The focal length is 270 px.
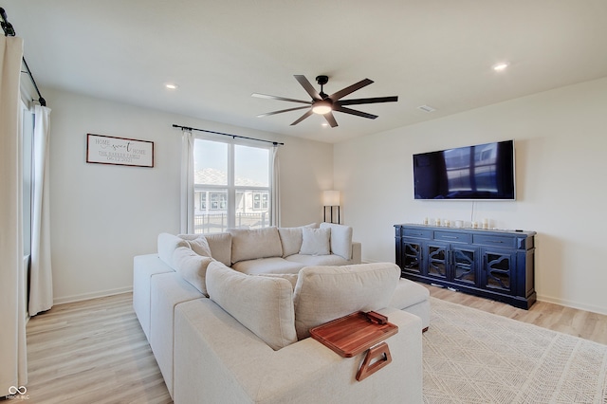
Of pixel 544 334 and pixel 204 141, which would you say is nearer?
pixel 544 334

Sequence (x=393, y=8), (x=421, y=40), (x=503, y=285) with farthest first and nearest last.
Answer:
(x=503, y=285) → (x=421, y=40) → (x=393, y=8)

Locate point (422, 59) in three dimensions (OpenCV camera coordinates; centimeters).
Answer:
(116, -139, 259)

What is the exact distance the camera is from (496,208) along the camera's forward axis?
3812 millimetres

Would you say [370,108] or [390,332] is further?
[370,108]

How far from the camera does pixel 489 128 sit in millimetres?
3832

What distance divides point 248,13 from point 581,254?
436 centimetres

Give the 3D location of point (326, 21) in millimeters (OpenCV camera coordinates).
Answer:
(178, -1384, 2041)

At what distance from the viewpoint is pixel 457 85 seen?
317cm

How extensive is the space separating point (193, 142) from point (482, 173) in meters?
4.43

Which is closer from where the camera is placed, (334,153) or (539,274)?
(539,274)

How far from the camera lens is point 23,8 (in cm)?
190

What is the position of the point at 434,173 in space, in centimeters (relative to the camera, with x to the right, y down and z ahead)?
(215, -47, 437)

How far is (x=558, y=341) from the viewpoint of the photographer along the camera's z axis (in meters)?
2.37

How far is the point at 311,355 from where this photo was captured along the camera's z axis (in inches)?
41.4

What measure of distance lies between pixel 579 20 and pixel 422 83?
1303mm

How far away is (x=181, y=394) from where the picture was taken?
1.44 m

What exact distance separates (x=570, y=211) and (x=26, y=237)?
21.0ft

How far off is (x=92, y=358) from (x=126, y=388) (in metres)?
0.61

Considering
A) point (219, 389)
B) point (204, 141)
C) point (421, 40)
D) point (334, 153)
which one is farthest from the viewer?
point (334, 153)

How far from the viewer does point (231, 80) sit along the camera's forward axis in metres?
3.02

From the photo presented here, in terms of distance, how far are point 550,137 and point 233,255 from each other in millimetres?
4341

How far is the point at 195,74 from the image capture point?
2904 millimetres
